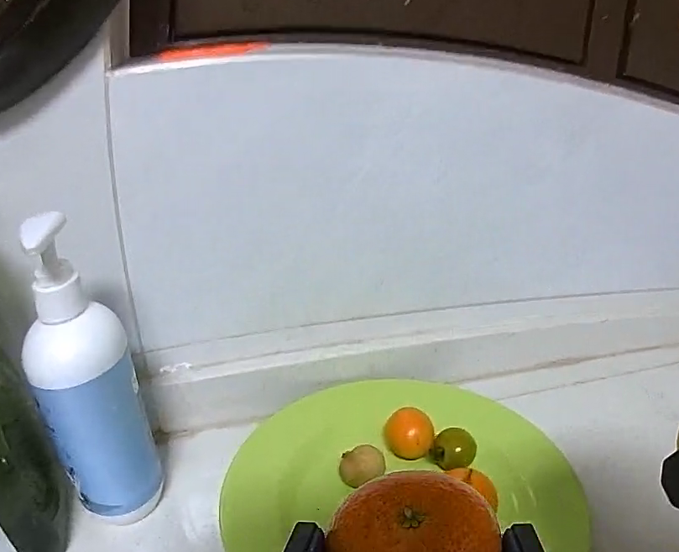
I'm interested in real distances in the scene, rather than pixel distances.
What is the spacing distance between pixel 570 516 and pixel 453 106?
0.889 ft

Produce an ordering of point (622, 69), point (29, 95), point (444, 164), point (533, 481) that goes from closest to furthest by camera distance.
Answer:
point (29, 95), point (533, 481), point (444, 164), point (622, 69)

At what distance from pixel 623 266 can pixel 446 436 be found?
258 millimetres

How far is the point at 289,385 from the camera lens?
1.197 ft

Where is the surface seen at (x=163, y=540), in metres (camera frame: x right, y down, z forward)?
(-0.111, 0.149, 0.266)

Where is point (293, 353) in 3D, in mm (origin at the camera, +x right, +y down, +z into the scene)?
(-33, 55, 368)

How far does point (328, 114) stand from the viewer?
309 mm

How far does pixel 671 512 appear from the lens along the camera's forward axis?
0.898 feet

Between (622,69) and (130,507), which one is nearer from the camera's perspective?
(130,507)

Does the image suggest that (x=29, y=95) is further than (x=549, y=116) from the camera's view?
No

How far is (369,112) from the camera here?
316 millimetres

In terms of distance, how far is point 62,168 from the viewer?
0.273 metres

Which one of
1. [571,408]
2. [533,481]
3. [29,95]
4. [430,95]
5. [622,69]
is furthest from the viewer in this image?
[622,69]

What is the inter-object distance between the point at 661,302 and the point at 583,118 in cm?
23.2

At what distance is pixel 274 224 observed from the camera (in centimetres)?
33.1

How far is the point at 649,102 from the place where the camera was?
0.369 meters

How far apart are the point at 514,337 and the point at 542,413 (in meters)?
0.069

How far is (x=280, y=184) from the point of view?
1.052ft

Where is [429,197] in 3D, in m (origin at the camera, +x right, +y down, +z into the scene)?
(0.060, -0.055, 0.353)

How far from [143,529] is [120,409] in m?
0.086

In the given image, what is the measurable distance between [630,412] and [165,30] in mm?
467

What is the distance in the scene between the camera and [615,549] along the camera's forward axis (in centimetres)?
25.1

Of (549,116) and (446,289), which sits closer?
(549,116)
